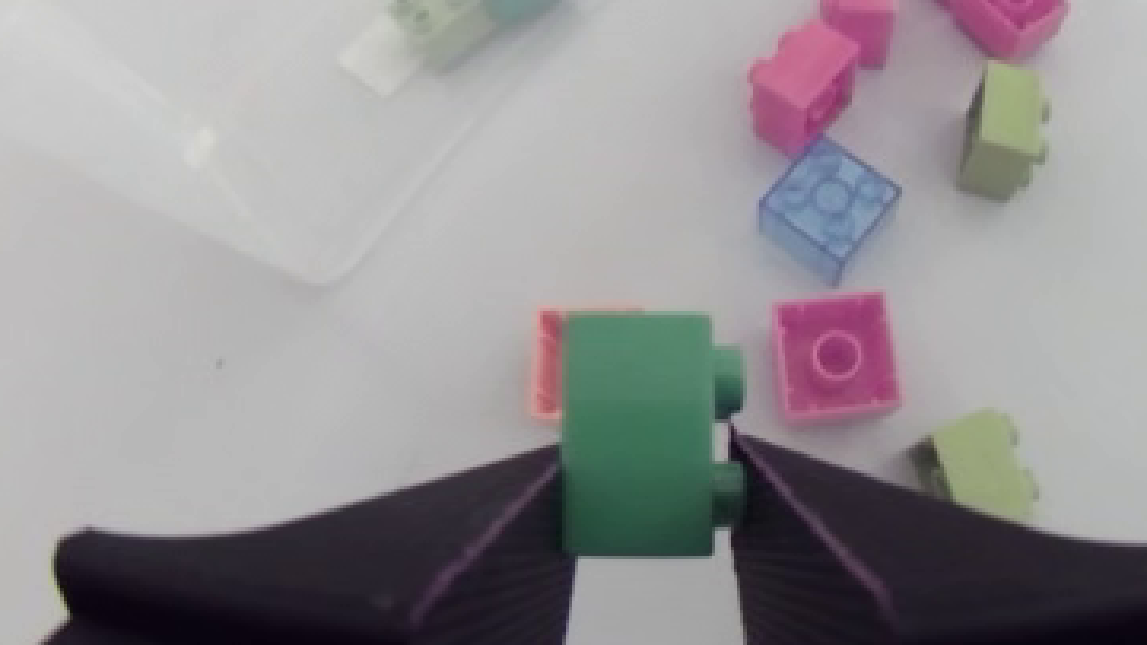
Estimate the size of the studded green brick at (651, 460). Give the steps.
True size ≈ 3.4 cm
Opposite edges: (651, 312), (651, 557)
Apparent size = 557 − 312 = 245 px
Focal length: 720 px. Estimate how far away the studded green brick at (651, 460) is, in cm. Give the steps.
Distance from the camera = focal length × true size ÷ apparent size = 720 × 3.4 ÷ 245 = 10.0 cm
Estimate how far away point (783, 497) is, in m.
0.07
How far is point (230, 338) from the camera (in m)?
0.23
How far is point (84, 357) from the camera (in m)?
0.24
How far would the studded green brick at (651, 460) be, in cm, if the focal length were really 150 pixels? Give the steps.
Distance from the camera = focal length × true size ÷ apparent size = 150 × 3.4 ÷ 245 = 2.1 cm
